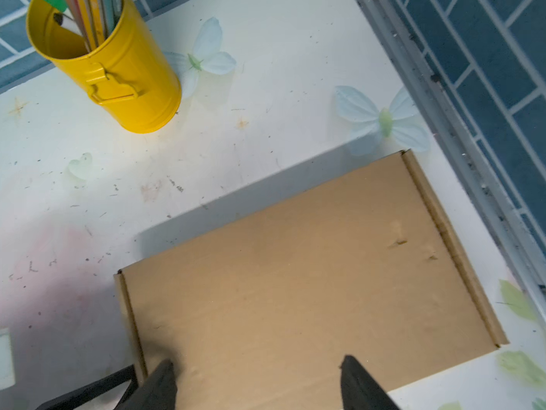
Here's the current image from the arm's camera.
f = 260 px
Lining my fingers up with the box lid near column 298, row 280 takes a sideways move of 1.5 inches to the right.
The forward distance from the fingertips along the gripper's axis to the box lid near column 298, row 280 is 4.4 inches.
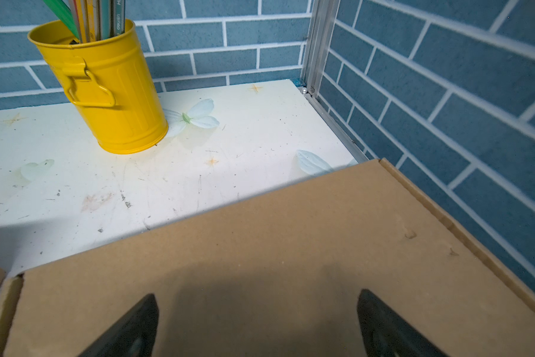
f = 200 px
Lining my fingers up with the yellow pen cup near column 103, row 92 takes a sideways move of 5.9 inches to the left.
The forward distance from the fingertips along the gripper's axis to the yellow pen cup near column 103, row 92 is 6.3 inches.
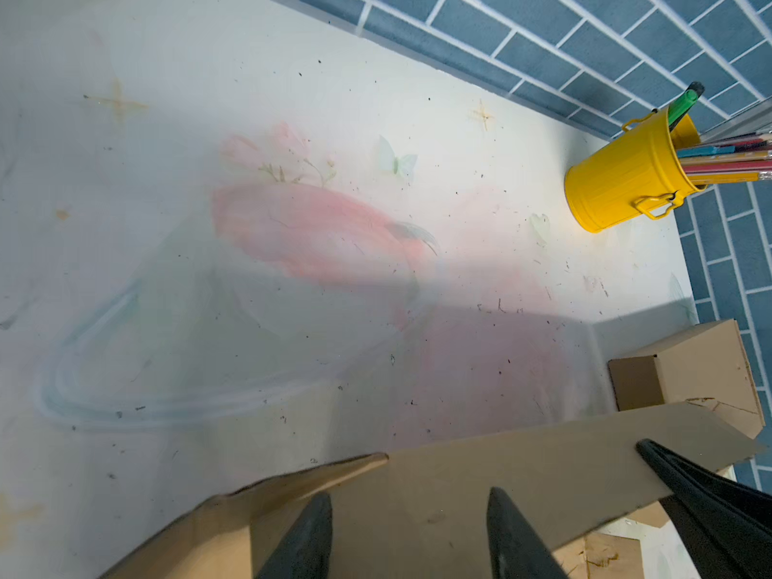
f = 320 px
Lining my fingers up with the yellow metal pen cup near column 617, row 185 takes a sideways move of 10.0 inches to the right.
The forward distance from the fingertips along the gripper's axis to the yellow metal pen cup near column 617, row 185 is 13.4 inches.
